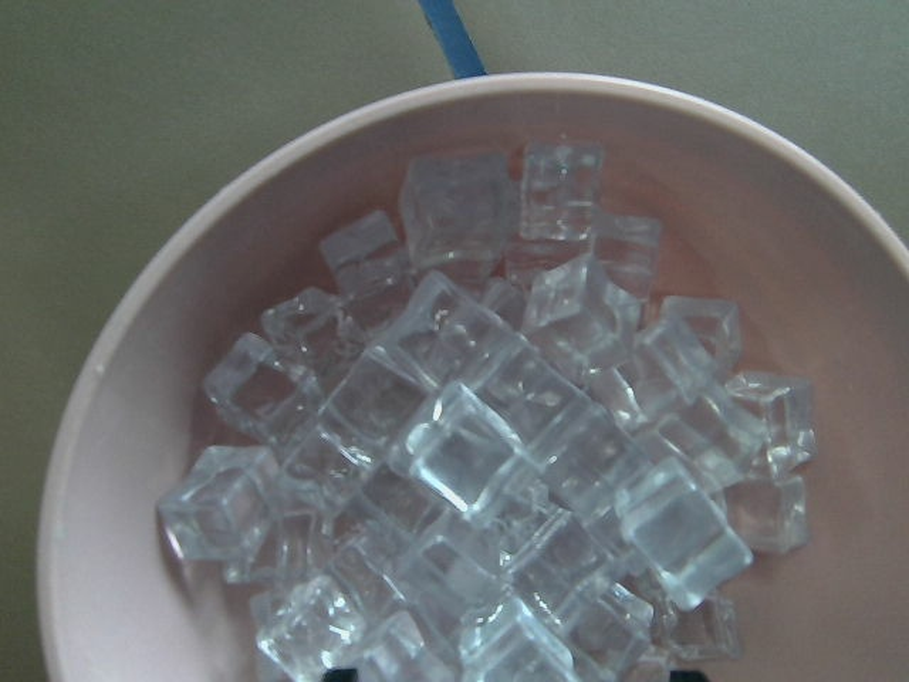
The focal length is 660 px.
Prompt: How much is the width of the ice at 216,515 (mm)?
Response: 27mm

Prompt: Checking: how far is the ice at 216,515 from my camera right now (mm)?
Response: 161mm

